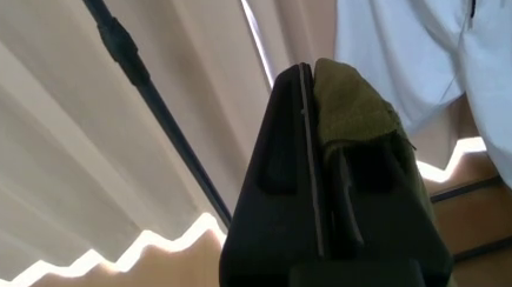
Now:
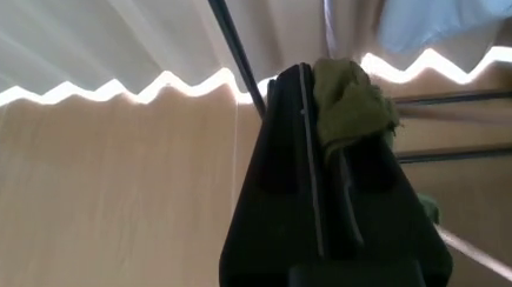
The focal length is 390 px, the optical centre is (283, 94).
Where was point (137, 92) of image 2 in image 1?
[115, 259]
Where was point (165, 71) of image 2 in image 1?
[144, 230]
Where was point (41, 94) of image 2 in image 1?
[11, 280]
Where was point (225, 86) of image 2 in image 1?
[208, 232]
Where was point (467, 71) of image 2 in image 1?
[443, 168]
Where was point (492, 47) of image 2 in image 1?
[457, 141]
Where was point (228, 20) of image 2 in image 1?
[188, 153]
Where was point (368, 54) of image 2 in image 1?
hidden
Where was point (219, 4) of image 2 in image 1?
[175, 138]
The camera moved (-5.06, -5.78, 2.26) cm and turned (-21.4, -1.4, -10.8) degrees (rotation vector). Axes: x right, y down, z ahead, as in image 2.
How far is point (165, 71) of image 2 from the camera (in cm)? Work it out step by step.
Same point in image 1: (144, 230)
Lens distortion: small
With the camera's turn undone = (144, 230) rotated by (21.4, 1.4, 10.8) degrees = (152, 54)
Disparity in y = 54 - 71 = -17 px
Pixels from centre = 54 - 94 = -40 px
Depth = (focal length · move down - pixels from centre · move ahead) / disparity = (390 · (-5.78) - (-40) · 2.26) / (-17) = (-2254.2 - (-90.4)) / (-17) = -2163.8 / (-17) = 127.3 cm
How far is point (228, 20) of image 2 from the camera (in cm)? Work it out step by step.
Same point in image 1: (188, 153)
Lens distortion: small
With the camera's turn undone = (188, 153) rotated by (21.4, 1.4, 10.8) degrees = (201, -12)
Disparity in y = -12 - 20 = -32 px
Pixels from centre = -12 - 94 = -106 px
Depth = (focal length · move down - pixels from centre · move ahead) / disparity = (390 · (-5.78) - (-106) · 2.26) / (-32) = (-2254.2 - (-239.56)) / (-32) = -2014.64 / (-32) = 63.0 cm
